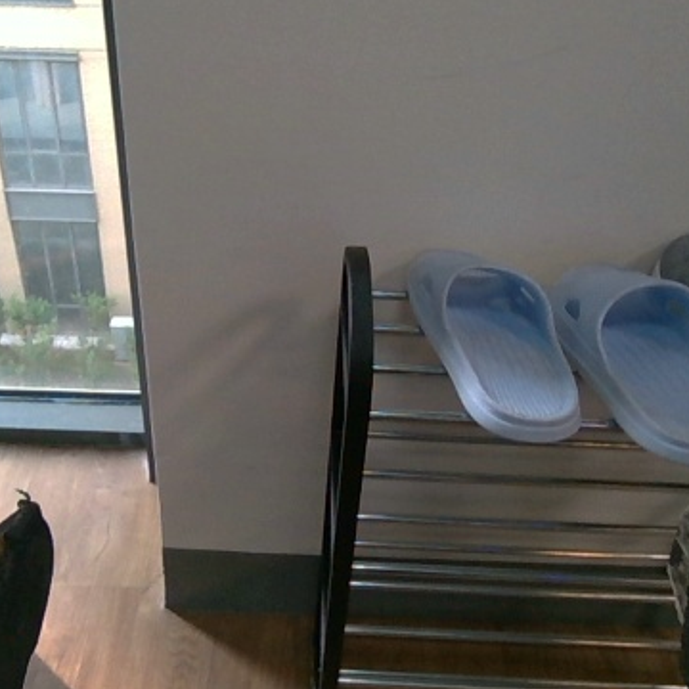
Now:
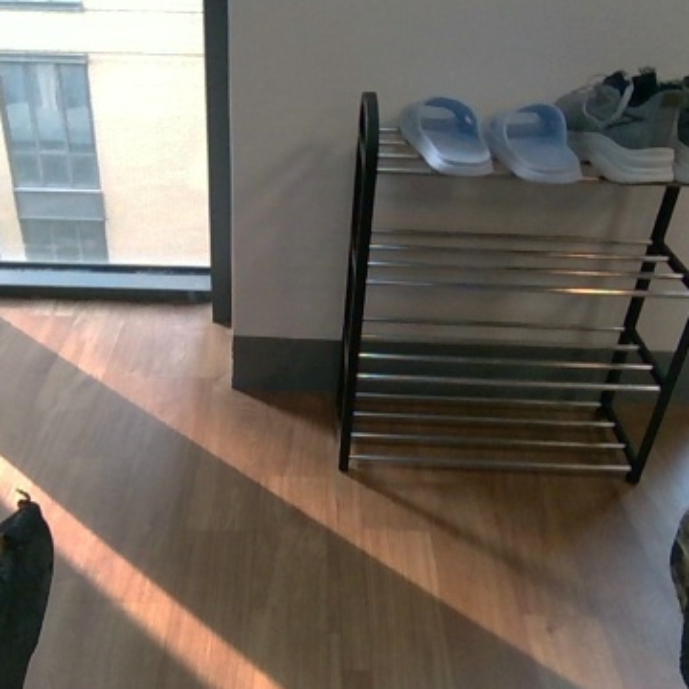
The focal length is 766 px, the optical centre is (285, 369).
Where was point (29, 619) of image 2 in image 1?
on the gripper
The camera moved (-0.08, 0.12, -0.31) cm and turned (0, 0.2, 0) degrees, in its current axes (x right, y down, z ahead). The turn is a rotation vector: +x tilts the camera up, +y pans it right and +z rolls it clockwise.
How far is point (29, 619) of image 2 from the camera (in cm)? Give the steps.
Same point in image 1: it moves with the camera, so can't triangulate
Depth ≈ 9.2 cm
